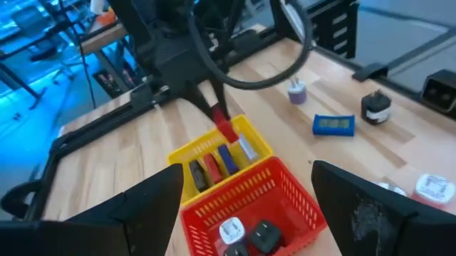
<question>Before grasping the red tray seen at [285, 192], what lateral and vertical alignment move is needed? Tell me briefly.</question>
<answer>Needs 2.7 inches right and 5.6 inches down to point at the red tray seen at [285, 192].</answer>
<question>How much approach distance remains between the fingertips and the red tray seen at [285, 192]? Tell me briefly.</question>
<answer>7.2 inches more.</answer>
